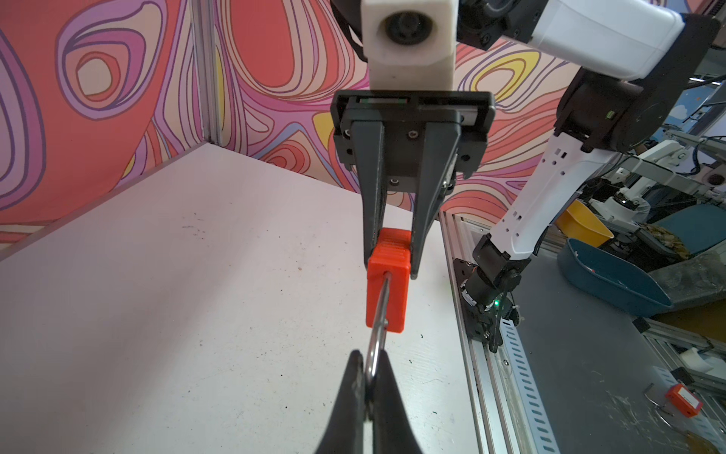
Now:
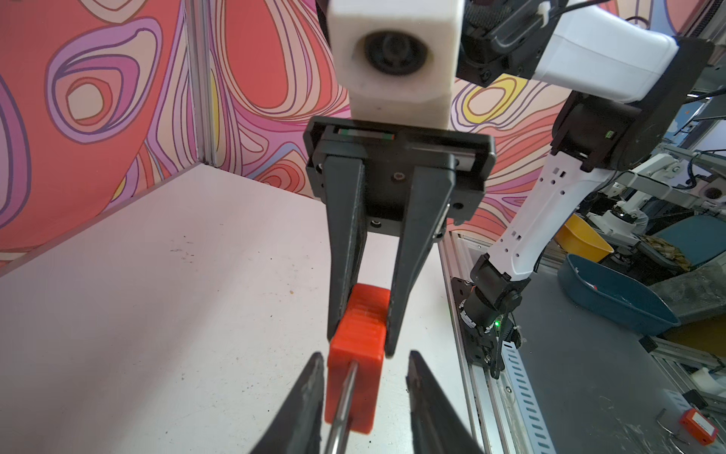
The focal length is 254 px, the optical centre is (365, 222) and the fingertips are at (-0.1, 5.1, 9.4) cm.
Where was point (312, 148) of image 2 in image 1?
[338, 118]
